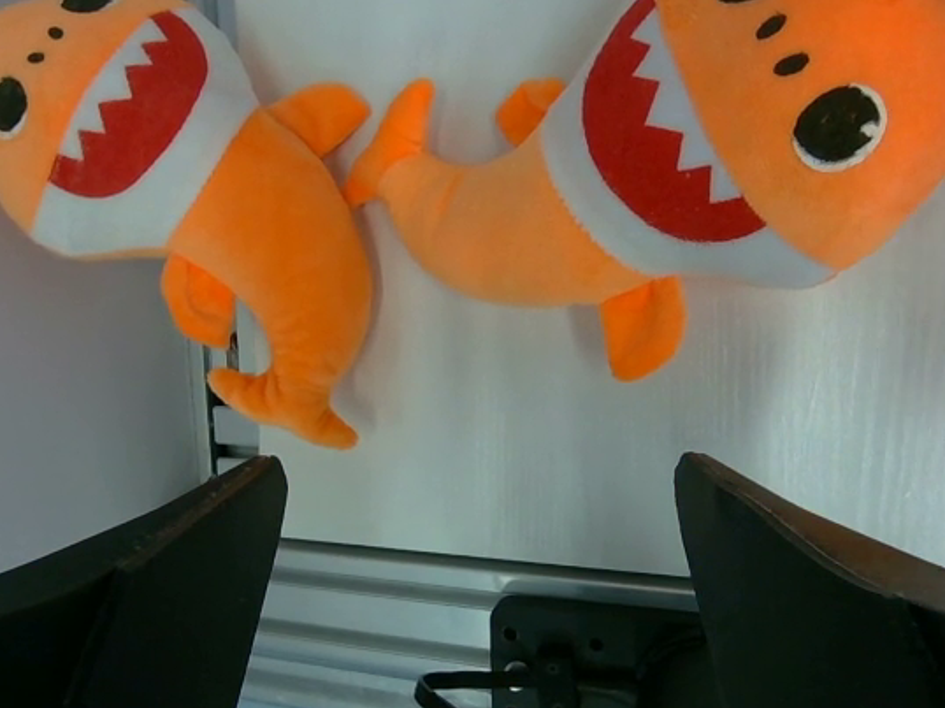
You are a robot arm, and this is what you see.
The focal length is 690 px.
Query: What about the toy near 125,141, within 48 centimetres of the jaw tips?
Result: Yep
